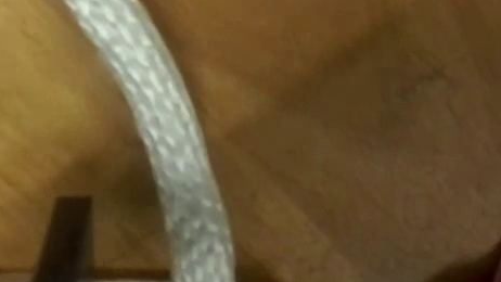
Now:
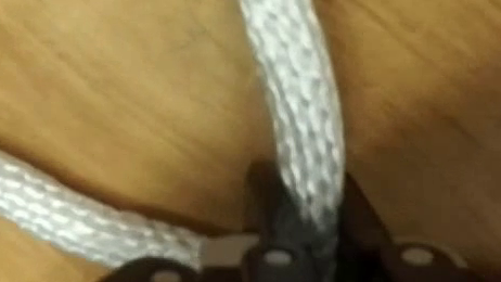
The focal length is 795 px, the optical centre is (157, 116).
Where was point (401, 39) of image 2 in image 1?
out of view
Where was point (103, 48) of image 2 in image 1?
out of view
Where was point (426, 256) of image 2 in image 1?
on the gripper
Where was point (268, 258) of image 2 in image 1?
on the gripper
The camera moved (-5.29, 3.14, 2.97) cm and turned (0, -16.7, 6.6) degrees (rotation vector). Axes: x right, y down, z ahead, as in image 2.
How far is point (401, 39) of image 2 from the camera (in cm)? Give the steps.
Match in image 1: out of view, so can't triangulate
Depth ~ 16.2 cm
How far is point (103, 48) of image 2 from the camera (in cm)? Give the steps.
Match in image 1: out of view, so can't triangulate
Depth ~ 17.4 cm
